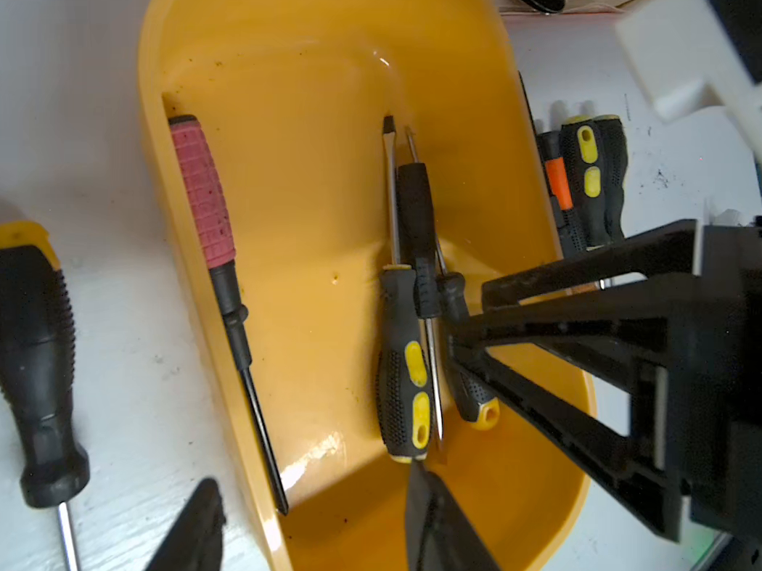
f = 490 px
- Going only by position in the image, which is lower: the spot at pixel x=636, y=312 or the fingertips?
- the fingertips
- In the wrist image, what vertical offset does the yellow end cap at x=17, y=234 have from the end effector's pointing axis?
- up 1.4 cm
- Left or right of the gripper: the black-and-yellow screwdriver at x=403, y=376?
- right
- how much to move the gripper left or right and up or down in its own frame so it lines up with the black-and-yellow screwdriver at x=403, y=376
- right 4.0 cm; down 7.2 cm
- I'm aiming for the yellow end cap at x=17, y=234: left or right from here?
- left
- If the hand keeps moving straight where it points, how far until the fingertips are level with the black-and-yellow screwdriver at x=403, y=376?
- 10.5 cm
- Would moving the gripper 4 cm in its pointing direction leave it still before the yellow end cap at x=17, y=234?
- yes
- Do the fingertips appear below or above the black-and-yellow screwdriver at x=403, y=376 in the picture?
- below
